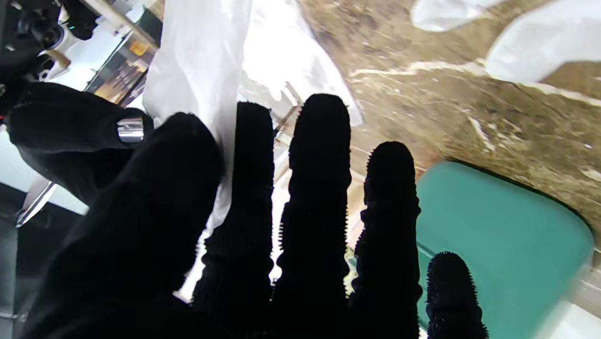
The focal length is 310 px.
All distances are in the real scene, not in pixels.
**Could you work out the distance between pixel 523,320 and pixel 536,246? Tell me briefly.**
Roughly 5.6 cm in a straight line.

**Estimate the true distance between pixel 47,120 and pixel 135,140. Tell me briefly.**
About 5.4 cm.

**At what distance from the camera does pixel 536,246 appear? Tell me briefly.**
Estimated at 24.0 cm.

**Find the depth of pixel 358,45. Tell me briefly.**
Roughly 26.0 cm from the viewpoint.

**Estimate how far pixel 358,45 lies from pixel 324,190 in the physical scene. Tell me briefly.**
19.3 cm

**Estimate the camera's range to pixel 573,163. Tell me briefly.**
The depth is 20.8 cm.

